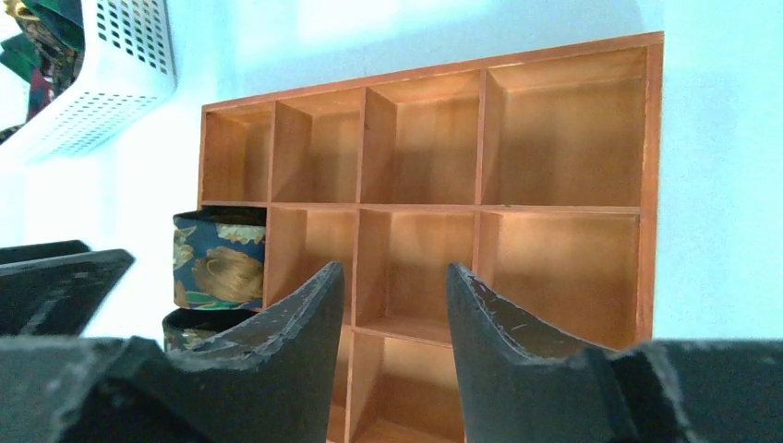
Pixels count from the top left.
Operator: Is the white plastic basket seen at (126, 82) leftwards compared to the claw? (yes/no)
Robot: Yes
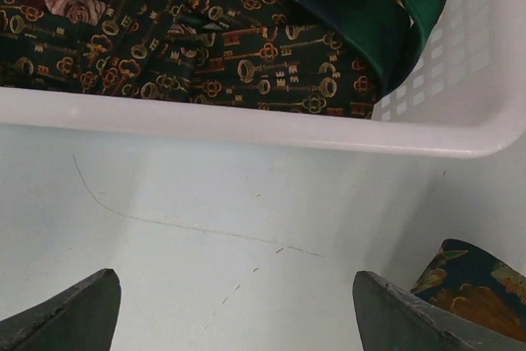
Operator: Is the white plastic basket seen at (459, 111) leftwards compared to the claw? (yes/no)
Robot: No
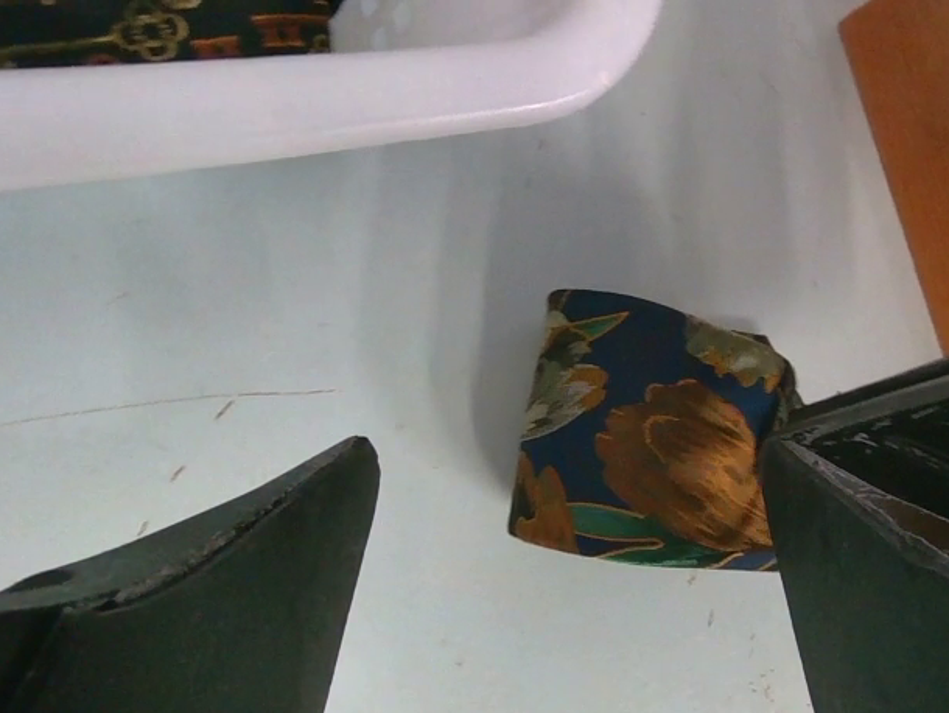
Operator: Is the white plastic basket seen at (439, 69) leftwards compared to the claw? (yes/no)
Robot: Yes
